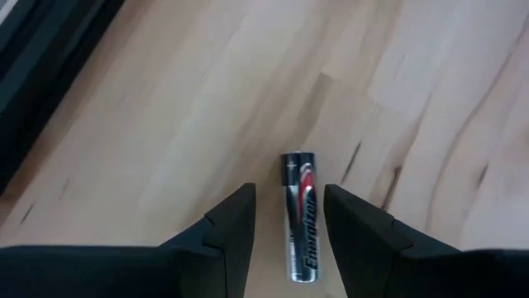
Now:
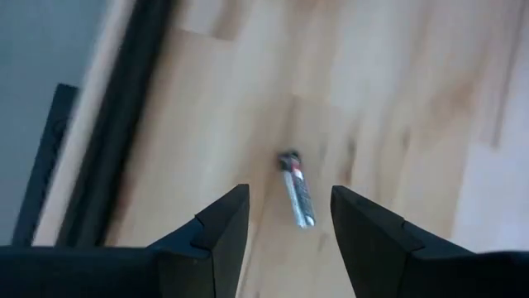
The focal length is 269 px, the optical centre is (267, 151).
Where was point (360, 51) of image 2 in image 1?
[432, 32]
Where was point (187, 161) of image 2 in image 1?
[140, 139]
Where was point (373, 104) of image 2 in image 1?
[438, 112]
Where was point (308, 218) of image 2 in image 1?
[308, 268]
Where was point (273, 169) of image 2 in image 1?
[268, 178]
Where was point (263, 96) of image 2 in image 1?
[276, 66]
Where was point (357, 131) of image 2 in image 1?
[408, 146]
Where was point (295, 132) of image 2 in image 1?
[314, 128]
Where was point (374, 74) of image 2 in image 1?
[446, 69]
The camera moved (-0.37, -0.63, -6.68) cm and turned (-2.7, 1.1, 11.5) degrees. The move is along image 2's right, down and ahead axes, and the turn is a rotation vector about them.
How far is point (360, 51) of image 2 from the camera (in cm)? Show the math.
Same point in image 1: (432, 32)
Lens distortion: small
Corrected for the turn = (432, 32) rotated by (2.7, -1.1, -11.5) degrees = (400, -13)
Disparity in y = -13 - 51 = -64 px
Pixels from centre = -13 - 151 = -164 px
Depth = (focal length * move down - pixels from centre * move ahead) / disparity = (269 * (-0.63) - (-164) * (-6.68)) / (-64) = (-169.47 - 1095.52) / (-64) = -1264.99 / (-64) = 19.8 cm
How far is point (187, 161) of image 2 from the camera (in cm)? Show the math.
Same point in image 1: (140, 139)
Lens distortion: small
Corrected for the turn = (140, 139) rotated by (2.7, -1.1, -11.5) degrees = (132, 153)
Disparity in x = 132 - 187 = -55 px
Pixels from centre = 132 - 267 = -135 px
Depth = (focal length * move right - pixels from centre * move ahead) / disparity = (269 * (-0.37) - (-135) * (-6.68)) / (-55) = (-99.53 - 901.8) / (-55) = -1001.33 / (-55) = 18.2 cm
